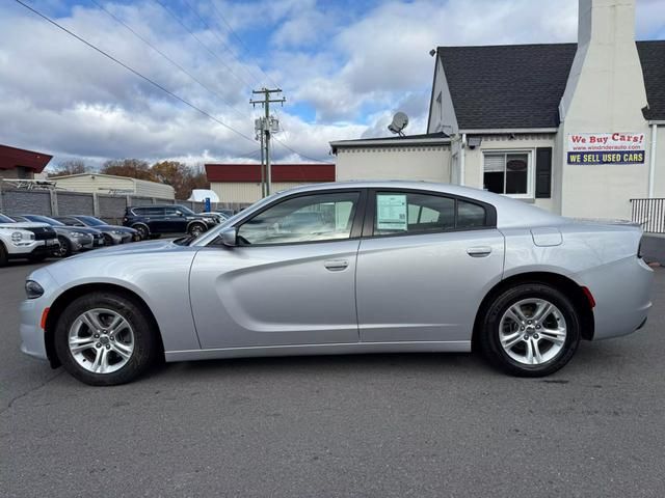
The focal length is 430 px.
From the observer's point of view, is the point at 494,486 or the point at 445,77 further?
the point at 445,77

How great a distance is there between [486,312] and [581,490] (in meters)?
1.49

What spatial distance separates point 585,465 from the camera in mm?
2393

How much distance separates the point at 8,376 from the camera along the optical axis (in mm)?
3775

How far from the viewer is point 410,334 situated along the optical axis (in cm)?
347

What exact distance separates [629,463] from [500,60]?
55.0 ft

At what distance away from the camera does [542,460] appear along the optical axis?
245cm

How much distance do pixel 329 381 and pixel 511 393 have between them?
4.55 ft

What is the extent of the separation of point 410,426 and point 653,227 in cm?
1222

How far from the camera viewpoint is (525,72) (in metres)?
15.5

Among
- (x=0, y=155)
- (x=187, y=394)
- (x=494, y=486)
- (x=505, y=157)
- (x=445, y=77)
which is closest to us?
(x=494, y=486)

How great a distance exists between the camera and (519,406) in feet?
10.0

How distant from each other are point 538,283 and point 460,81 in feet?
44.9

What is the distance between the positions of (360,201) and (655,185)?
496 inches

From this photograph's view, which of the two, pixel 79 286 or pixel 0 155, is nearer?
pixel 79 286

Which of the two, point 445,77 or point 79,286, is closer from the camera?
point 79,286

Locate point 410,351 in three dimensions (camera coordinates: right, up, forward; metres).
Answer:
(0.64, -0.83, 3.54)

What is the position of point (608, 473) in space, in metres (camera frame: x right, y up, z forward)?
(1.47, -1.20, 2.31)

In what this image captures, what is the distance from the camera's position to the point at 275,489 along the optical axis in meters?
2.25

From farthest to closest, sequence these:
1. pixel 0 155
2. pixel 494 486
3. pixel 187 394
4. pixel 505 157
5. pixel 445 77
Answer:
1. pixel 0 155
2. pixel 445 77
3. pixel 505 157
4. pixel 187 394
5. pixel 494 486

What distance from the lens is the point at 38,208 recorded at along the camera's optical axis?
20016mm

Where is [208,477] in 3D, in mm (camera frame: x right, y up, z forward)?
(-670, -1237, 2346)

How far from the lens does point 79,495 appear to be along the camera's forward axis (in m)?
2.22
